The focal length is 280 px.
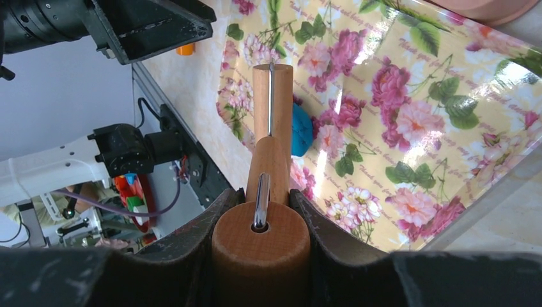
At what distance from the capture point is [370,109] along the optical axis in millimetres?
222

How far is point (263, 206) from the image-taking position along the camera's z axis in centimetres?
10.3

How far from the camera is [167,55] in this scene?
0.52 m

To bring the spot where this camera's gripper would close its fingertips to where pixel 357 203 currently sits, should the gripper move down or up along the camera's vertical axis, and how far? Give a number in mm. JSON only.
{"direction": "down", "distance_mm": 24}

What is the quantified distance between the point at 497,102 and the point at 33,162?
0.56m

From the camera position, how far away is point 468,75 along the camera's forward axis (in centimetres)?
16.7

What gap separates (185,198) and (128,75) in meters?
0.37

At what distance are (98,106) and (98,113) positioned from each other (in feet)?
0.07

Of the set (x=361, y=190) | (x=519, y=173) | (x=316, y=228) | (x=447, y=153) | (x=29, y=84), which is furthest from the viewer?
(x=29, y=84)

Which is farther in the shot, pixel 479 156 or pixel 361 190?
pixel 361 190

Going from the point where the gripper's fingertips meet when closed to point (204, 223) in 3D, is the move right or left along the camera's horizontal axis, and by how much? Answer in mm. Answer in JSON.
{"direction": "left", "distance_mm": 19}

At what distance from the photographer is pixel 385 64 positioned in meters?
0.20

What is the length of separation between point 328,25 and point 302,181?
6.24 inches

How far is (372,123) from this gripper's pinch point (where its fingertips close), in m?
0.12

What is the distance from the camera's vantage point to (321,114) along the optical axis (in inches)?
10.32

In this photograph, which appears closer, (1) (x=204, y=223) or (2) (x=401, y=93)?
(1) (x=204, y=223)

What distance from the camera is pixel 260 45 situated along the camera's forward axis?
0.31 meters

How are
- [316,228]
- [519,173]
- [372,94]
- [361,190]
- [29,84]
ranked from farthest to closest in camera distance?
[29,84], [361,190], [372,94], [519,173], [316,228]

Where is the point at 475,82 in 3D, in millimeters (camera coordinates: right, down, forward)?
(123, -44, 165)

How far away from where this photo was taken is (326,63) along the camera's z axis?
244 mm

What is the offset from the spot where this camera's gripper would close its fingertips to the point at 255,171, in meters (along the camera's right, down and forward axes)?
(-0.005, -0.011, 0.010)

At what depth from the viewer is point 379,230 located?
24.5 cm

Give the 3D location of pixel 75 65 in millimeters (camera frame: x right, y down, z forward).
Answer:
(-451, -206, 628)

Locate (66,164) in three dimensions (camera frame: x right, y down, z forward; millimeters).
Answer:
(-319, 14, 426)

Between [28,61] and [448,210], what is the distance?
2.539 feet

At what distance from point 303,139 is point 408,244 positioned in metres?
0.13

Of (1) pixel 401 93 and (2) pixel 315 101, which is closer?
(1) pixel 401 93
